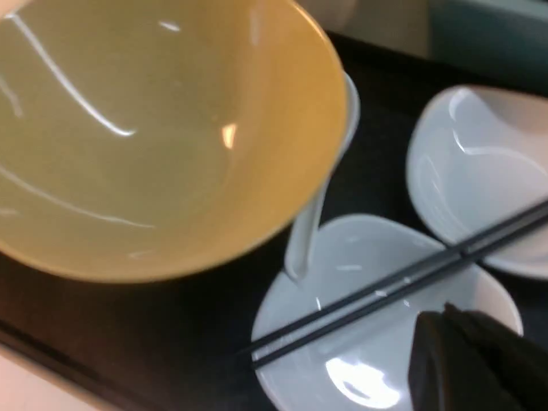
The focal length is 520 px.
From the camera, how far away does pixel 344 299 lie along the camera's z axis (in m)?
0.29

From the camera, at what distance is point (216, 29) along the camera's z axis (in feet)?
1.10

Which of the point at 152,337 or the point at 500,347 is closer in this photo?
the point at 500,347

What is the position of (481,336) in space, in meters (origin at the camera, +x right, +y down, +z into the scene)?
(0.038, 0.024, 0.097)

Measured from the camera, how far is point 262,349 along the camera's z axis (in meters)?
0.28

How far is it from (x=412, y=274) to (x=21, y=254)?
203 millimetres

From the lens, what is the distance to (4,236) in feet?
0.77

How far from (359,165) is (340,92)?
0.09 meters

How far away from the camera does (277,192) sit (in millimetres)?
283

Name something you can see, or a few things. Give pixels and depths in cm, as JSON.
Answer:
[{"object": "spoon", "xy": [315, 228], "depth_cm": 30.9}]

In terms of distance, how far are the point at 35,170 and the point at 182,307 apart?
11.8 cm

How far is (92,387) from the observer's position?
0.28 metres

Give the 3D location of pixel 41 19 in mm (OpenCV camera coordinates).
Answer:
(-138, -111, 308)

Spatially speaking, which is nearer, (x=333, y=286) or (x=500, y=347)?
(x=500, y=347)

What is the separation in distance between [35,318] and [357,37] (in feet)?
1.01

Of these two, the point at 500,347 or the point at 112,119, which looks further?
the point at 112,119

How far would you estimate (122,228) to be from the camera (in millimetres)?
315

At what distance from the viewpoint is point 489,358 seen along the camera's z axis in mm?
91
